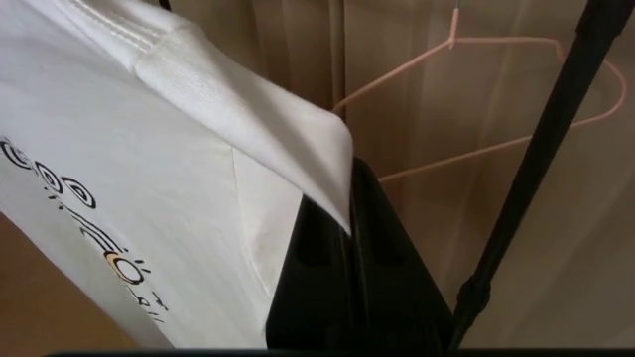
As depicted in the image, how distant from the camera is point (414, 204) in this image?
80.9 centimetres

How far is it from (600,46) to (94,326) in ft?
5.269

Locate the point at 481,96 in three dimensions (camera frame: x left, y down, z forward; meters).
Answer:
(-0.291, -0.147, 0.577)

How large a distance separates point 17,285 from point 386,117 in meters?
1.684

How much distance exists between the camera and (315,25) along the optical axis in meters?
0.734

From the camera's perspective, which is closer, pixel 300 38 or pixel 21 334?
pixel 300 38

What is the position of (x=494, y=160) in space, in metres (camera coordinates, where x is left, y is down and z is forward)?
(-0.345, -0.036, 0.634)

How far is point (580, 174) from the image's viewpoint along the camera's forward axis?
0.533 metres

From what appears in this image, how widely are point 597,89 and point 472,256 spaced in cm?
51.1

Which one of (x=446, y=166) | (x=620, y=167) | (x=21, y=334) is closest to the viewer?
(x=620, y=167)

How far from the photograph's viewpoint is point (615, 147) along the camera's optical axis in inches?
18.95

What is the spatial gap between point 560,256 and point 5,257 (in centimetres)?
210.6

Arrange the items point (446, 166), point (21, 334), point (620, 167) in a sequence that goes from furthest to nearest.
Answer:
point (21, 334)
point (446, 166)
point (620, 167)

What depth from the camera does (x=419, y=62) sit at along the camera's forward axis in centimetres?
61.1

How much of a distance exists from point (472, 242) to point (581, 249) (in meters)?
0.227

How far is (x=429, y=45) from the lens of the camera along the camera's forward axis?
22.47 inches

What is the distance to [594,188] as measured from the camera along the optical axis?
0.539 metres

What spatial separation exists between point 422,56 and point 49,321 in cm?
161.0

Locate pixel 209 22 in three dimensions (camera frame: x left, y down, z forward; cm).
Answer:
(35.5, -50.8, 104.2)

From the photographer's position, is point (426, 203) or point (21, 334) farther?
point (21, 334)

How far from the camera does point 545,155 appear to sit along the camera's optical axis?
0.899ft

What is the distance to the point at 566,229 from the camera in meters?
0.619

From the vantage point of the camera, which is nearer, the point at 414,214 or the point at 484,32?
the point at 484,32
